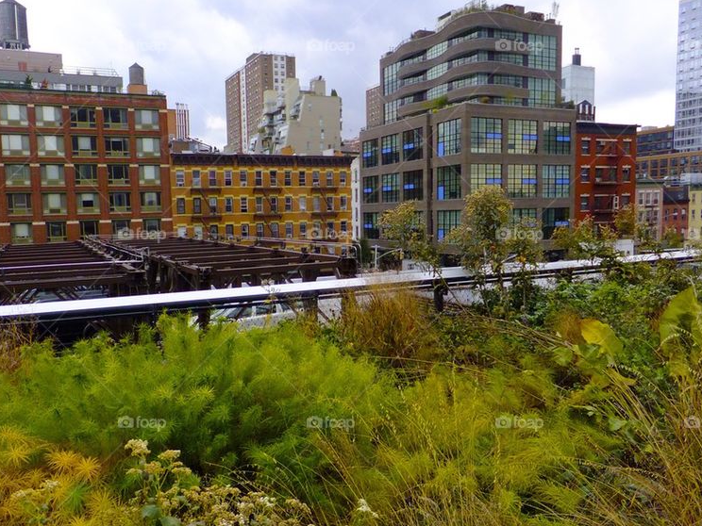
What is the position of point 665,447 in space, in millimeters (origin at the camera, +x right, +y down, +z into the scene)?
(1312, 774, 2625)

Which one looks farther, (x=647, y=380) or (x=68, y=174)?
(x=68, y=174)

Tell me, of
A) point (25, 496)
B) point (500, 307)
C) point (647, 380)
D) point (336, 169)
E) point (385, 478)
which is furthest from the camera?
point (336, 169)

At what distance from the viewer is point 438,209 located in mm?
57674

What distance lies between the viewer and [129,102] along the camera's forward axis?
59071 millimetres

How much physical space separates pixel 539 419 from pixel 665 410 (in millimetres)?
602

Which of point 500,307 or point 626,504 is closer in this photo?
point 626,504

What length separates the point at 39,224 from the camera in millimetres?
55967

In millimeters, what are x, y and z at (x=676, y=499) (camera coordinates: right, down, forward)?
(1186, 864, 2283)

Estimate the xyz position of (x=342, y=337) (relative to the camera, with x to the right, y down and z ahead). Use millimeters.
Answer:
(-76, 612, 4982)

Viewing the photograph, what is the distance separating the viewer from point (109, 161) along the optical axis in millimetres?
58673

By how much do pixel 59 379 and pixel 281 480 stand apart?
1473 mm

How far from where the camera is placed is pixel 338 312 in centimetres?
552

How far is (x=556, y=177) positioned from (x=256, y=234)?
104 feet

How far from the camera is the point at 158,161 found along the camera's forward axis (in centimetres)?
6059

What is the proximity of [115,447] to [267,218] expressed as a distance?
67.2 metres

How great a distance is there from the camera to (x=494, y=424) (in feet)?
10.6

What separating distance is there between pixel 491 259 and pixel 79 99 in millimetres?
59821

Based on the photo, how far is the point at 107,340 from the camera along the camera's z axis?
14.6 ft

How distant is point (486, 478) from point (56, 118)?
62.7m

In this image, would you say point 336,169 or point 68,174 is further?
point 336,169

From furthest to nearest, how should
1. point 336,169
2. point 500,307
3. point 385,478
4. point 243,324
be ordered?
1. point 336,169
2. point 500,307
3. point 243,324
4. point 385,478

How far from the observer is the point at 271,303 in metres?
5.54
